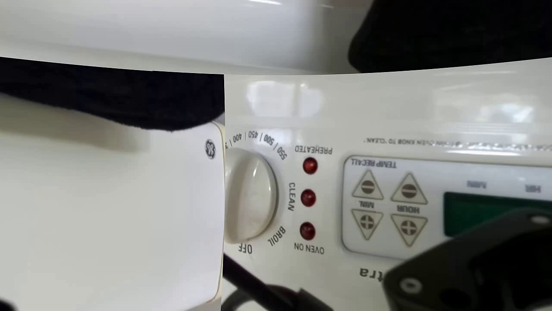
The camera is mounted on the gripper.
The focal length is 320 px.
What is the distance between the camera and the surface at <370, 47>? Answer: 13.8 centimetres.
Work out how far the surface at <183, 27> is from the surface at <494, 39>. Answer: 21.0 centimetres.
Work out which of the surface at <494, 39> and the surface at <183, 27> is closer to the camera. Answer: The surface at <494, 39>.
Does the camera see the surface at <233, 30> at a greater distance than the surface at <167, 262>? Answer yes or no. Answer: Yes.
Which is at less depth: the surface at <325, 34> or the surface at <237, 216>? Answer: The surface at <237, 216>.
